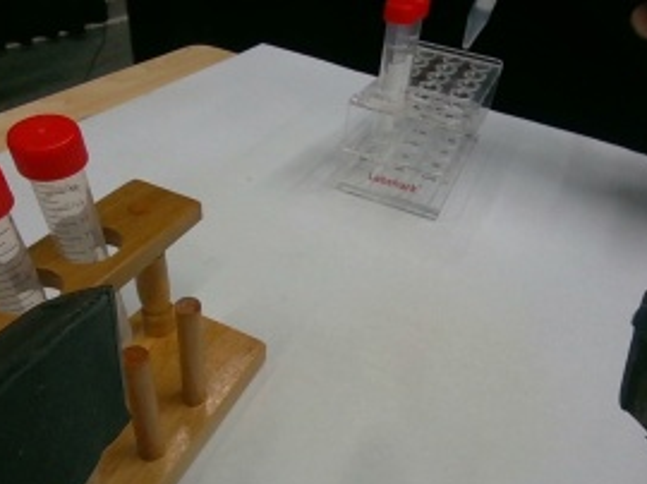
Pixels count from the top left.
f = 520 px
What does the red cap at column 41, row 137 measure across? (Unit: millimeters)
20 mm.

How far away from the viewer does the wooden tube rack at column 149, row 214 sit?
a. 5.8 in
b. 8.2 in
b

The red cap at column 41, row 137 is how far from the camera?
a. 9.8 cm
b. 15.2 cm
b

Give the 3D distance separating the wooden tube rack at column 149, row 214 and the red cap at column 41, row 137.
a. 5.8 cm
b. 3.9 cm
a

